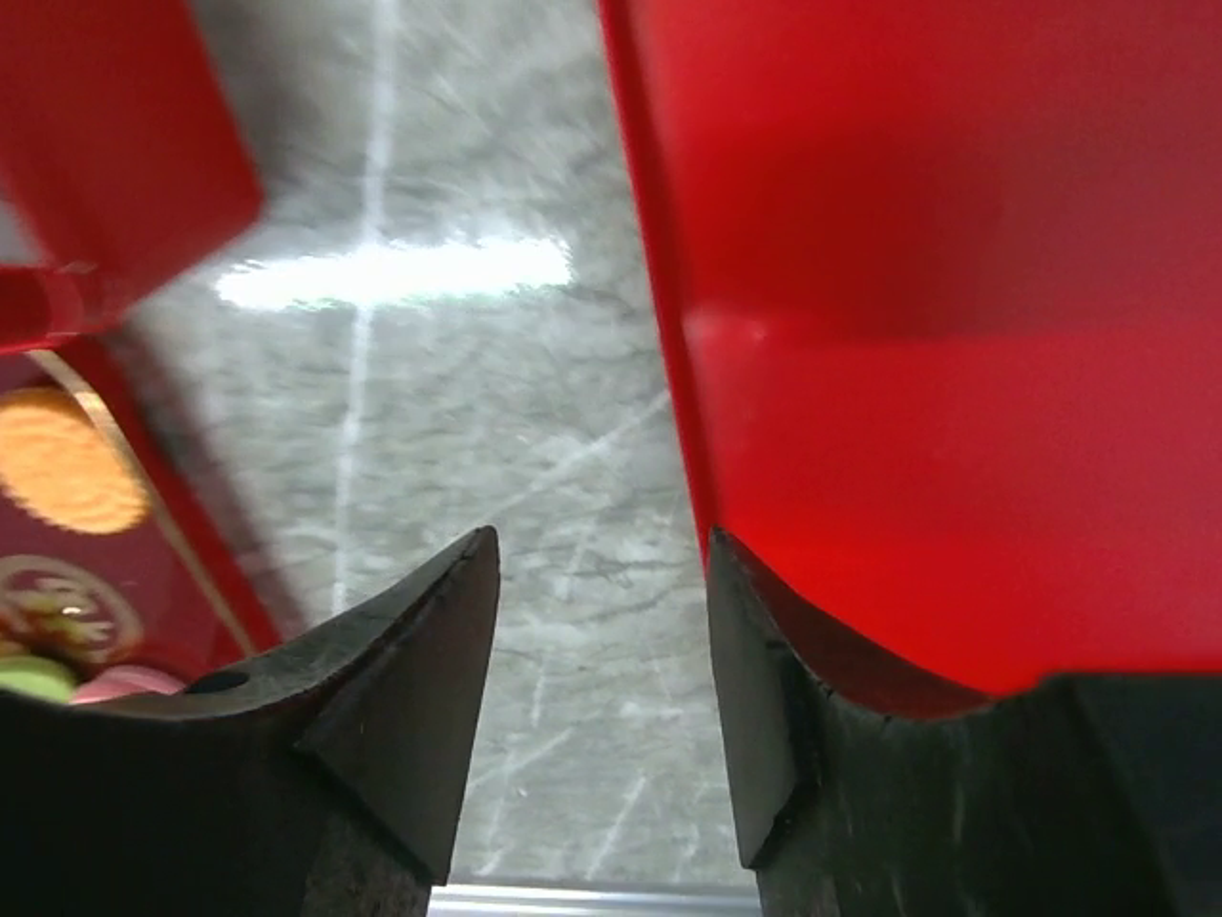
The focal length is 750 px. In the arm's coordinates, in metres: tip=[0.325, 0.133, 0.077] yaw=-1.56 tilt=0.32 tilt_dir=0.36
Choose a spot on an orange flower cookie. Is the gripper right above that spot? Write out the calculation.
Orange flower cookie: pixel (65, 476)
Where the gripper would land: (634, 396)
Gap right in the image ≈ -0.165 m
Gap up in the image ≈ -0.026 m
Image right, in the arm's axes = (cos(yaw), sin(yaw)) = (cos(-1.56), sin(-1.56)) = (0.011, -1.000)
Image up, in the arm's axes = (-sin(yaw), cos(yaw)) = (1.000, 0.011)
Move = gap right × image right + gap up × image up = -0.165 × (0.011, -1.000) + (-0.026) × (1.000, 0.011) = (-0.028, 0.165) m
New position = tip + move = (0.325, 0.133) + (-0.028, 0.165) = (0.297, 0.298) m
Distance to move = √((-0.028)² + 0.165²) = 0.167 m
Lined up (within 0.02 m)? 0.167 ≥ 0.02, so no
